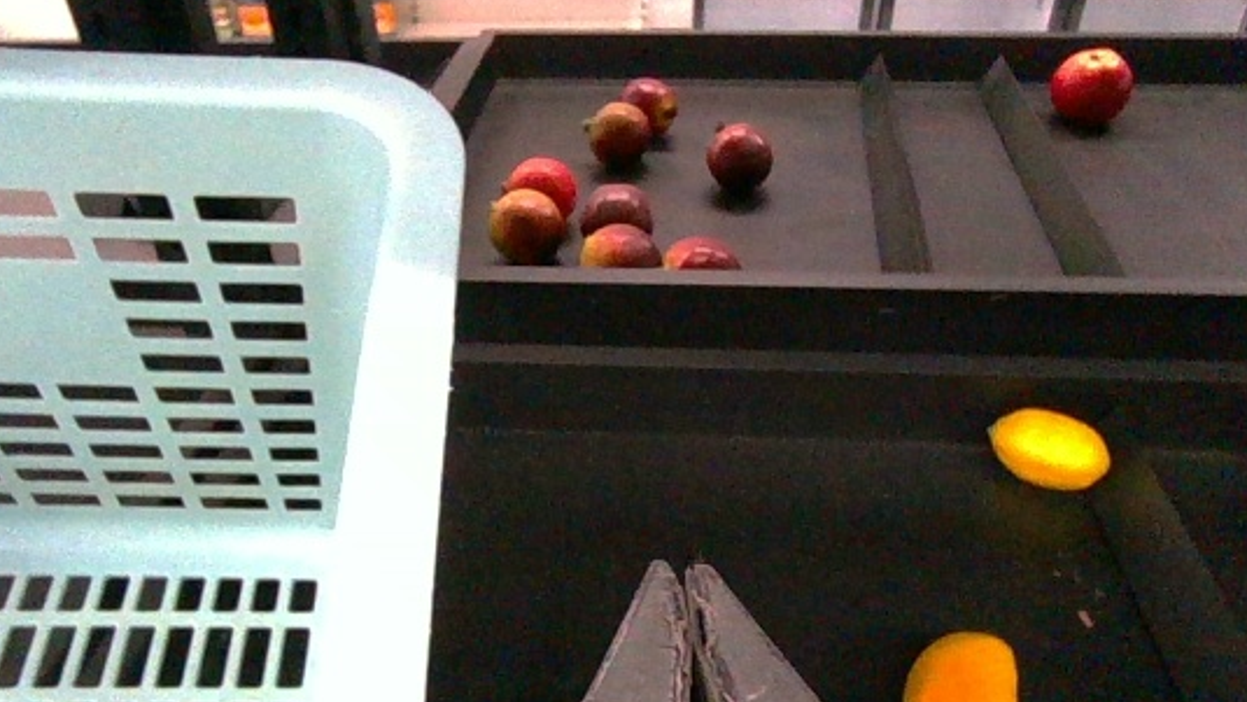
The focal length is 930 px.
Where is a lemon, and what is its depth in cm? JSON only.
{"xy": [1052, 448], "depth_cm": 69.2}
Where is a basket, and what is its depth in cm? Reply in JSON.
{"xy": [155, 278], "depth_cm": 25.9}
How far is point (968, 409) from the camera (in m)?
0.736
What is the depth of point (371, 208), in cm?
23.5
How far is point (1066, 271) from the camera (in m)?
0.904
